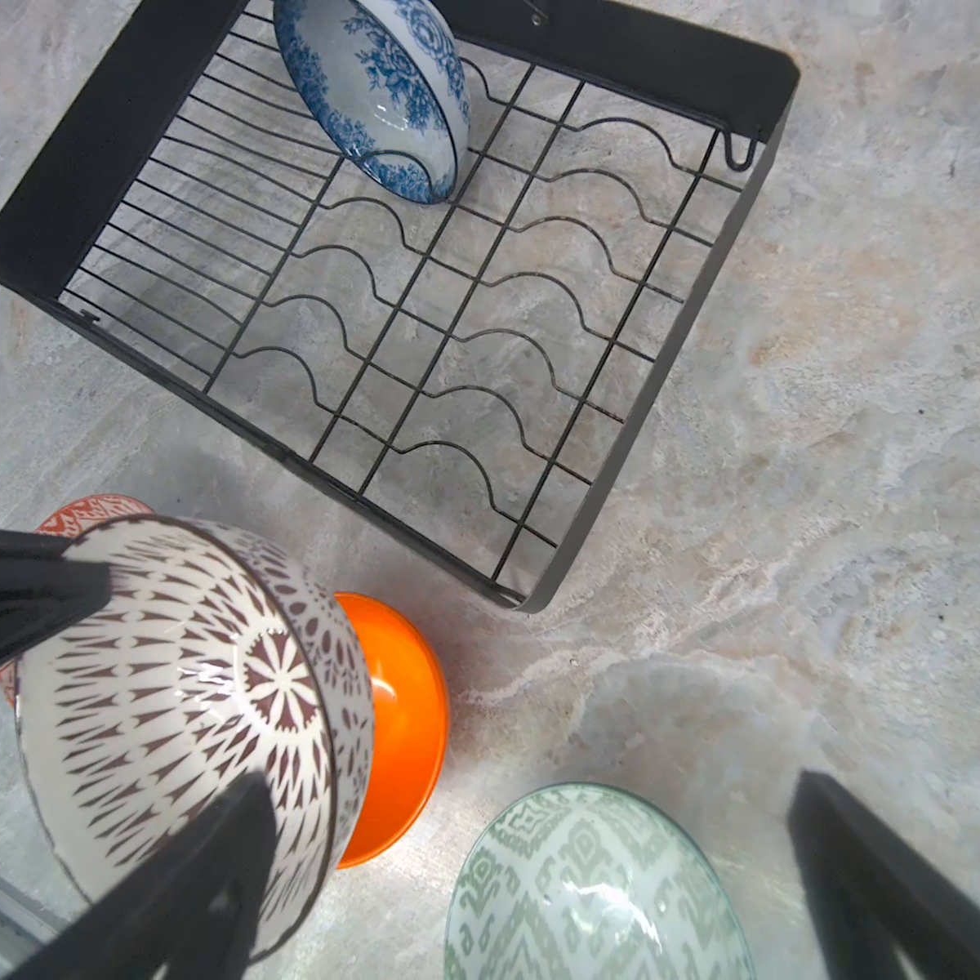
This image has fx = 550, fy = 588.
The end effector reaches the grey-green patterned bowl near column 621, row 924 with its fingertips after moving 4 cm to the right, 18 cm down and 7 cm forward.
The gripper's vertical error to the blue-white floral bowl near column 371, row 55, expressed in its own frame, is 16 cm up.
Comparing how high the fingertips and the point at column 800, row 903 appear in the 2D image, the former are higher.
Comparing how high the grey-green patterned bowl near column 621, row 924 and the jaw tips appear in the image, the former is lower.
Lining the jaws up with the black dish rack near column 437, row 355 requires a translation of 6 cm to the left and 0 cm up.
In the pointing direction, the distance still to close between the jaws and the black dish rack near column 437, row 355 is 27 cm.
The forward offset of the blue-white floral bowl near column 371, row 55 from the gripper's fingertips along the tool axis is 34 cm.
